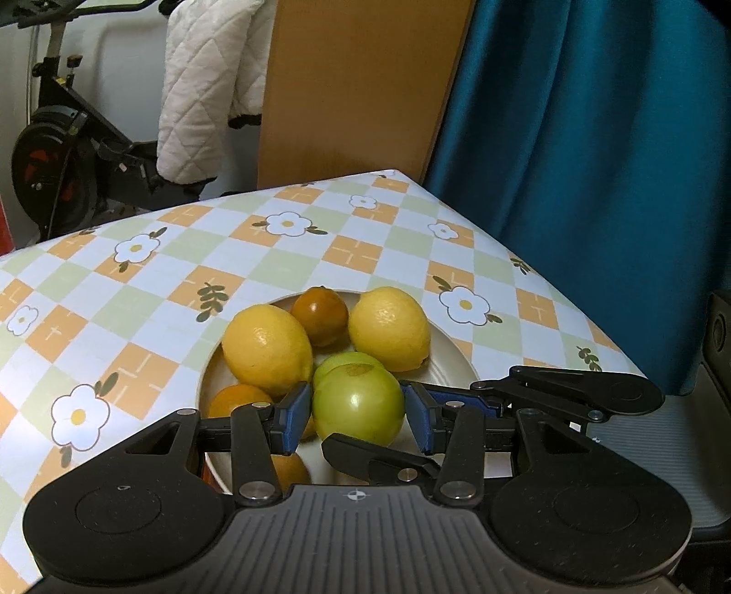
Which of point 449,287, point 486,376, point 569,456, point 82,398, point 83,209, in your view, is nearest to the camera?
point 569,456

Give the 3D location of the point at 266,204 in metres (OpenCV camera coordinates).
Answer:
(-0.117, -0.135, 0.413)

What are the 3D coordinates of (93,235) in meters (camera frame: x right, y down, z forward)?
(-0.323, -0.091, 0.319)

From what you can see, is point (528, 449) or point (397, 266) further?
point (397, 266)

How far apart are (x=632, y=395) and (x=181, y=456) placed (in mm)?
175

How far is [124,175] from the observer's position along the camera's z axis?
0.819 metres

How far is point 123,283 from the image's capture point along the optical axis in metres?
0.275

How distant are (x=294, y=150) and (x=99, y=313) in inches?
17.31

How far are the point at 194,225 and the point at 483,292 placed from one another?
1.107ft

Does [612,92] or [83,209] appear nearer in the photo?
[612,92]

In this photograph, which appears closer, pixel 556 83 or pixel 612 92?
pixel 612 92

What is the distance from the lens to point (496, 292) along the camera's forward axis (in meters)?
0.362

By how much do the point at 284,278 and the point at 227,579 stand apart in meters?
0.296

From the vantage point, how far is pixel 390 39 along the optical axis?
1.370 ft

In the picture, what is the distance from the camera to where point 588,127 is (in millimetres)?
346

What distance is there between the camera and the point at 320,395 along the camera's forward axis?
155 millimetres

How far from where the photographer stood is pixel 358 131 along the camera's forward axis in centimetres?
53.7

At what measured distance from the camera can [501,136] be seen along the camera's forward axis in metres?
0.490

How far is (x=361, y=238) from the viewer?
390 millimetres

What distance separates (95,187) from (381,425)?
1.186 metres

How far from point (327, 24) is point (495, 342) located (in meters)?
0.514

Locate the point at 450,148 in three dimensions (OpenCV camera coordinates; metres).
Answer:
(0.163, -0.285, 0.544)

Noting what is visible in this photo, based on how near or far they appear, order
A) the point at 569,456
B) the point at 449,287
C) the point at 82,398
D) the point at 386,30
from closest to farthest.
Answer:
the point at 569,456, the point at 82,398, the point at 449,287, the point at 386,30
